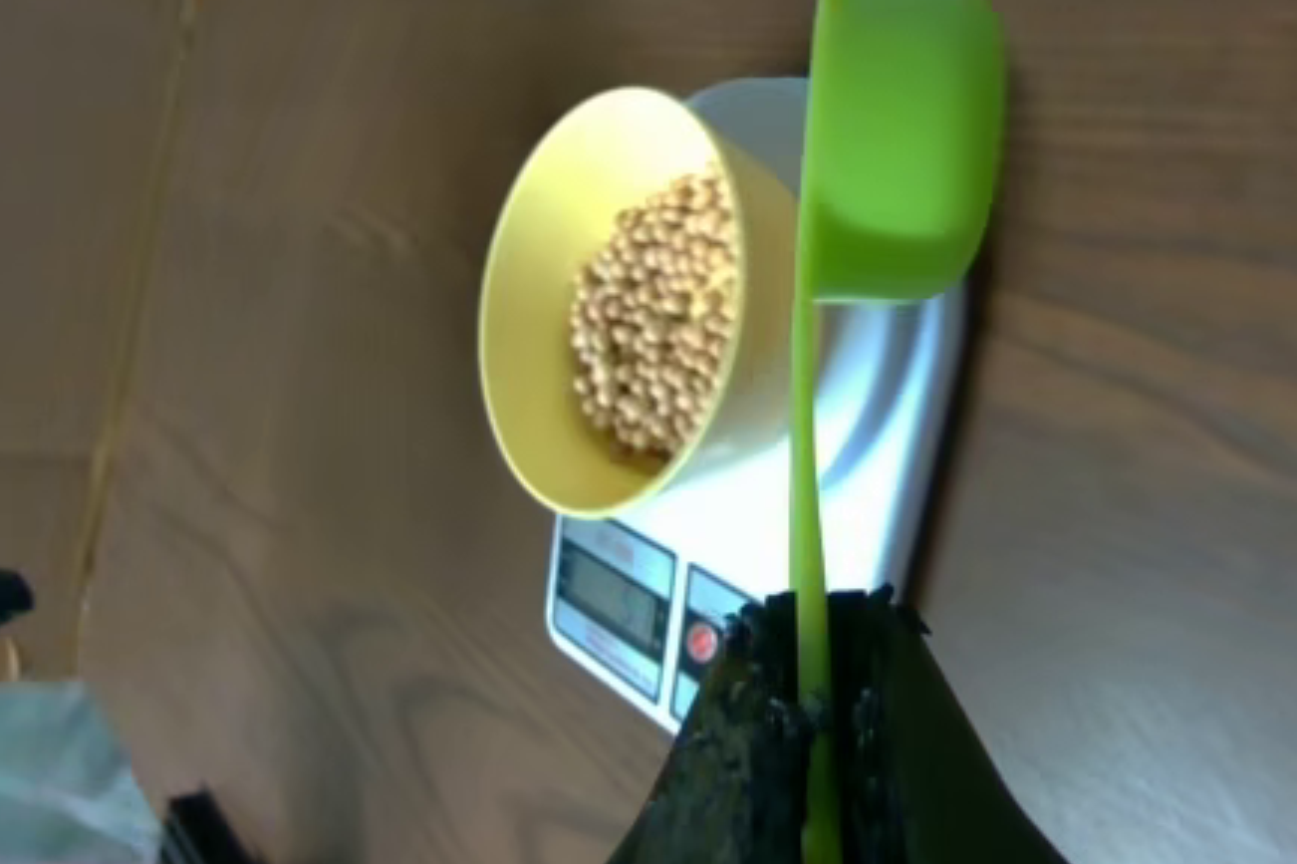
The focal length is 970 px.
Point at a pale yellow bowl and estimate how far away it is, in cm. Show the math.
Location: (632, 139)
Edge pixels: (626, 506), (645, 90)
Size in the image = sqrt((645 - 626)^2 + (506 - 90)^2) = 416 px
Real size: about 11.8 cm
Depth = focal length * real size / size in the image = 970 * 11.8 / 416 = 27.5 cm
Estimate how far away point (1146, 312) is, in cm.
25.0
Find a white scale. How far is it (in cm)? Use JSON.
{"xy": [658, 569], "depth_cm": 33.4}
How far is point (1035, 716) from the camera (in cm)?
25.9
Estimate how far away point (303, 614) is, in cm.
57.0
